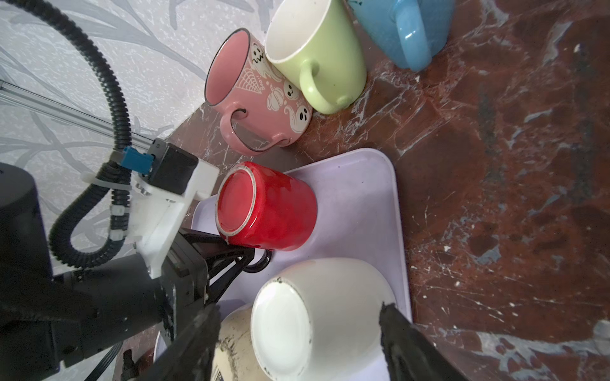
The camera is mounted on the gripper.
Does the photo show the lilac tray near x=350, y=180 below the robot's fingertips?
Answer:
No
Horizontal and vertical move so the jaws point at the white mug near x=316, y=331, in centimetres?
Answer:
Right 1.2 cm; down 2.6 cm
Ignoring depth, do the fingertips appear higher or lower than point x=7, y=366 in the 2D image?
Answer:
Higher
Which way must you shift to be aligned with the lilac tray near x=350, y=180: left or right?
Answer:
Right
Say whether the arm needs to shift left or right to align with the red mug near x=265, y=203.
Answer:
Left
